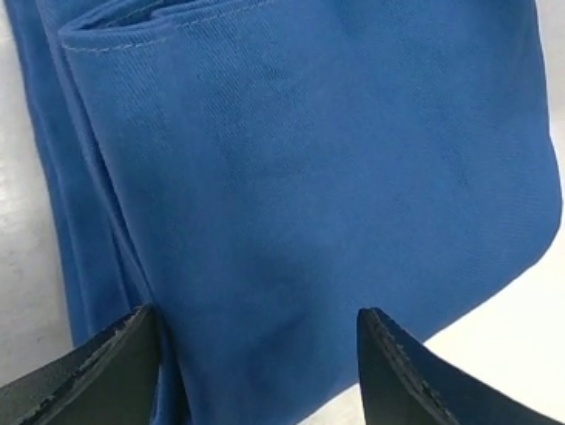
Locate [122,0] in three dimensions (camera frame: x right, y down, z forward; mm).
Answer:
(-42, -55, 162)

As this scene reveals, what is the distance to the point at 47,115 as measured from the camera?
188mm

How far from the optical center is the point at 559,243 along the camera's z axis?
341 millimetres

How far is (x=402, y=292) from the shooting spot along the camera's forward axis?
0.208 meters

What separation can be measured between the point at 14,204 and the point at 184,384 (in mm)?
83

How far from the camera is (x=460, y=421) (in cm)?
7.8

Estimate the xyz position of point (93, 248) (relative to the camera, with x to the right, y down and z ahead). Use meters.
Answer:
(-0.056, 0.011, 0.180)

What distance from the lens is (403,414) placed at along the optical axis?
0.308 ft

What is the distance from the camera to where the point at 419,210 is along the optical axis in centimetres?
20.8

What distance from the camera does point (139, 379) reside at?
0.126 m

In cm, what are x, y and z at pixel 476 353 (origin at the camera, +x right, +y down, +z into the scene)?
(9.9, 7.2, 30.5)

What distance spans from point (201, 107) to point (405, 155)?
7.4cm

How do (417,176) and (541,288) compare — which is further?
(541,288)

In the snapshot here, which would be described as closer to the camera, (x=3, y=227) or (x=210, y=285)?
(x=210, y=285)

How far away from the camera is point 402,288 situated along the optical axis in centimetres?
20.8

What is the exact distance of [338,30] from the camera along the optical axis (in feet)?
0.640

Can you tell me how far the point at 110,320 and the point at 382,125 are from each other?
0.107 m

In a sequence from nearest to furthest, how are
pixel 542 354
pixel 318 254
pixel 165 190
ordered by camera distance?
1. pixel 165 190
2. pixel 318 254
3. pixel 542 354

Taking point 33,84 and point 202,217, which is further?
point 33,84

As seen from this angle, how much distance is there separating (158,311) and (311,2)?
0.103 m

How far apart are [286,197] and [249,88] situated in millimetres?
33

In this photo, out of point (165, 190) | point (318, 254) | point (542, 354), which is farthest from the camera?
point (542, 354)
